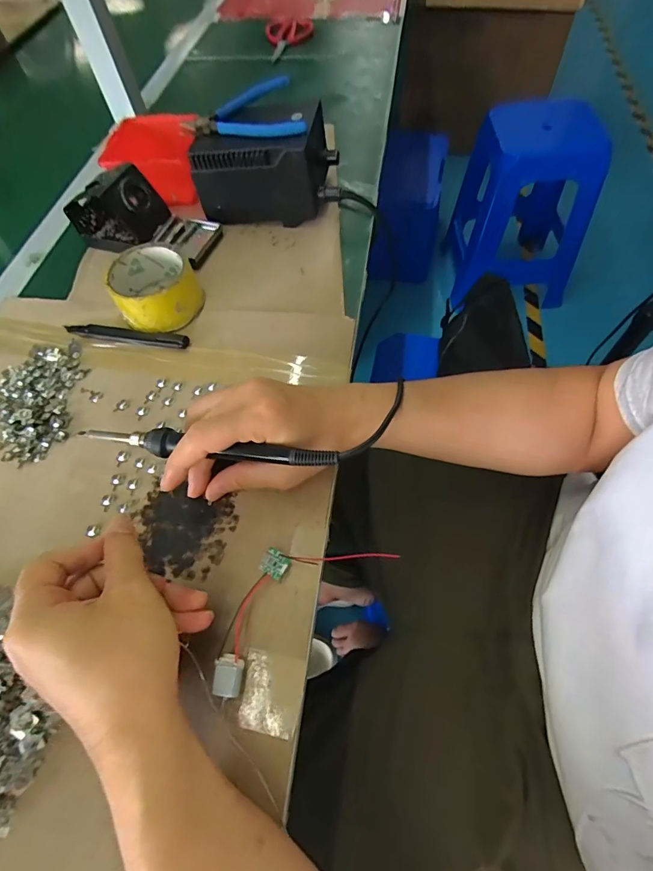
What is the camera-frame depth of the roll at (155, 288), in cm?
43.4
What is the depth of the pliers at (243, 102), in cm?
47.9
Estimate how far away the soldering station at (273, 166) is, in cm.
49.8
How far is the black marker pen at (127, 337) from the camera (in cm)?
42.9
